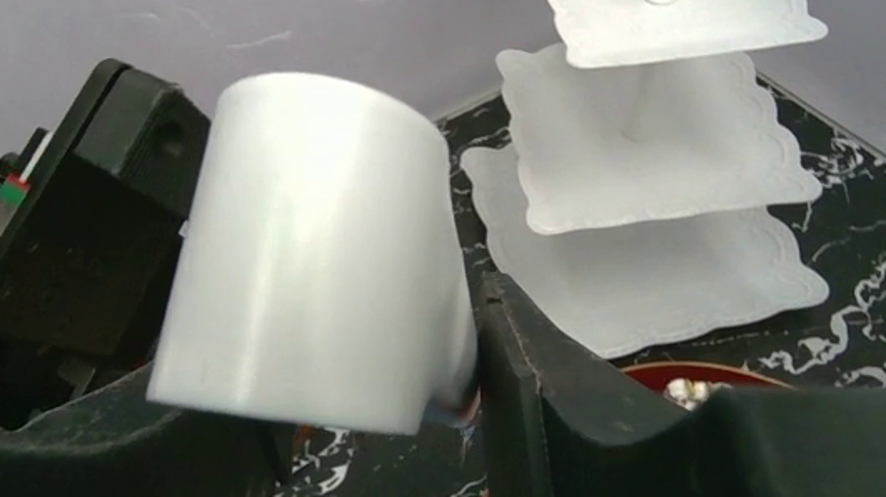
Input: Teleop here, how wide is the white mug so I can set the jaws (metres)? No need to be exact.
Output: 0.04
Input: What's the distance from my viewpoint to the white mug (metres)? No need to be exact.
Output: 0.08
